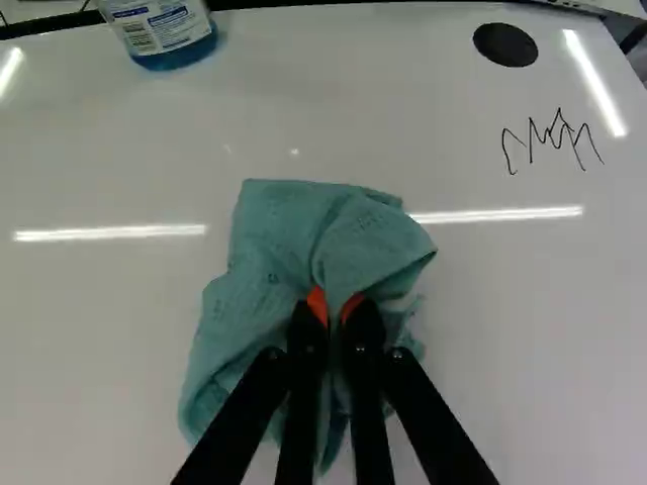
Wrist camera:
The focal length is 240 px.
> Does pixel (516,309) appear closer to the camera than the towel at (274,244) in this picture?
no
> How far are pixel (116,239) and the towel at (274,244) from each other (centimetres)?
17.3 centimetres
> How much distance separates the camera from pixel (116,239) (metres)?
0.235 metres
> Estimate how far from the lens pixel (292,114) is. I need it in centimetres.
28.4 centimetres
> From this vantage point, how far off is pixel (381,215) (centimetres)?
16.8 centimetres
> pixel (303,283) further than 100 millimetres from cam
yes
